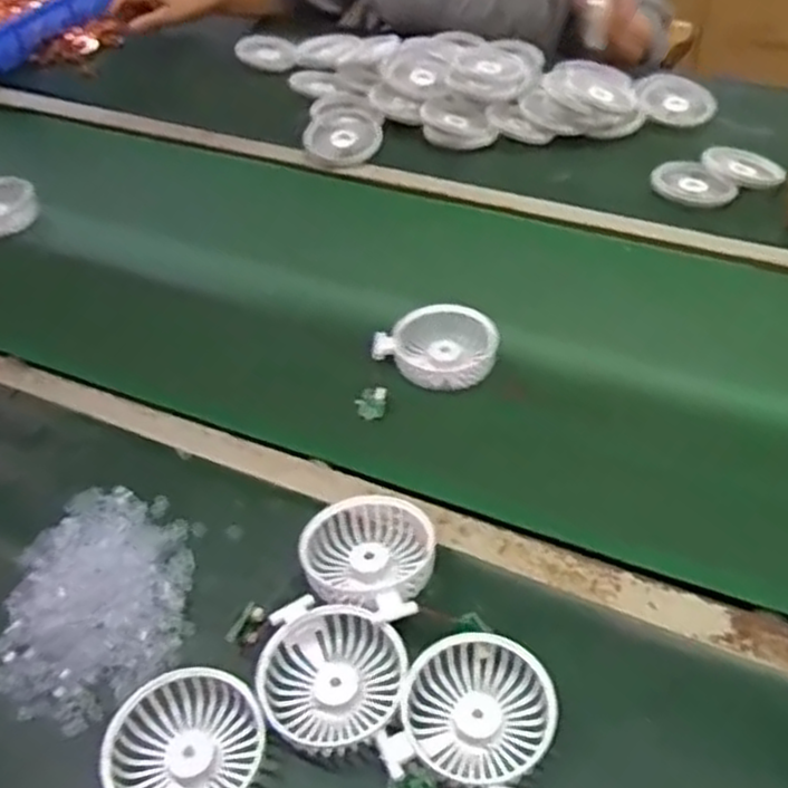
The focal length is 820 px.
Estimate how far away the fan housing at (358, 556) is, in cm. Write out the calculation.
Opposite edges: (297, 556), (436, 556)
Real size: about 9.7 cm
Size in pixels = 436 - 297 = 139 px
Depth = focal length * real size / size in pixels = 820 * 9.7 / 139 = 57.2 cm
